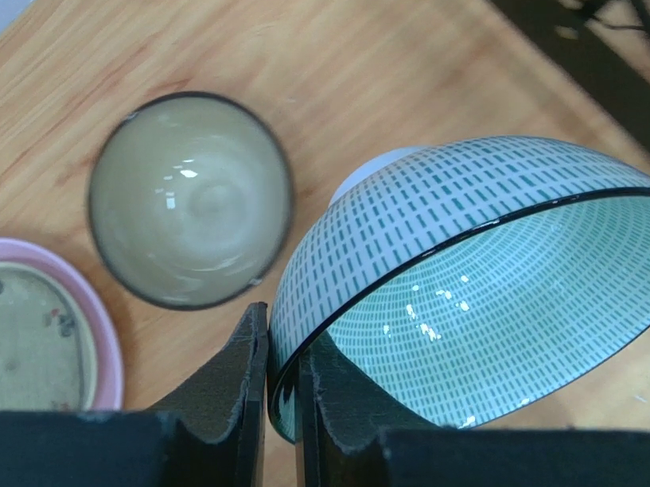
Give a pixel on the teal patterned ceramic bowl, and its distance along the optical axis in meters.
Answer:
(488, 272), 0.175 meters

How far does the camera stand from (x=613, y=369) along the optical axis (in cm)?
33.0

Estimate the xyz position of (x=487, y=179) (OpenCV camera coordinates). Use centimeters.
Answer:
(3.1, -1.2, 10.3)

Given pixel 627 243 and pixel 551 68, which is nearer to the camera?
pixel 627 243

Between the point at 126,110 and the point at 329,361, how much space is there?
339 mm

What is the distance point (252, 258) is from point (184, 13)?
0.190 metres

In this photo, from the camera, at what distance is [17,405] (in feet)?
1.188

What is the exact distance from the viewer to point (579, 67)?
0.992ft

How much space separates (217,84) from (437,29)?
0.156 m

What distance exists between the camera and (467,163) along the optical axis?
0.357ft

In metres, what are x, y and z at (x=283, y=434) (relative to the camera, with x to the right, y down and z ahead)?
(-0.010, 0.046, 0.124)

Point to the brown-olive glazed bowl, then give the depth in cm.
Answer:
[188, 201], 35.7 cm

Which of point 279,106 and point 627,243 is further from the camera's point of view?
point 279,106

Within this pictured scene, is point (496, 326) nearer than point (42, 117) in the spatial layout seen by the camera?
Yes

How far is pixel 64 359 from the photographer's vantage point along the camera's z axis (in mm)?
361

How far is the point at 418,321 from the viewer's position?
176 mm

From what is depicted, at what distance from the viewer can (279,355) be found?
10.7 centimetres

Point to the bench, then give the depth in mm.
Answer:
[69, 58], 385 mm

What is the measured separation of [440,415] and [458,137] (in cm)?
22.5

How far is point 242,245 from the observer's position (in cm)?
34.9
